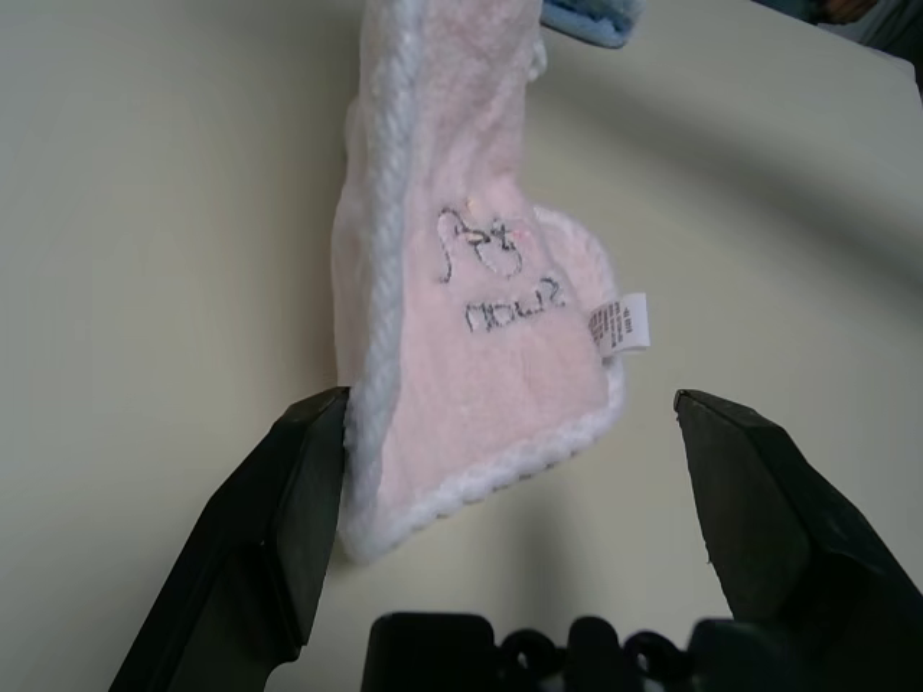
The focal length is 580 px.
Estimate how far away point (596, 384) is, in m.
0.212
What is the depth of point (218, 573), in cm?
7.0
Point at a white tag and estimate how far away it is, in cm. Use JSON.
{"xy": [620, 319], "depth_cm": 21.5}
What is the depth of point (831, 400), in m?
0.254
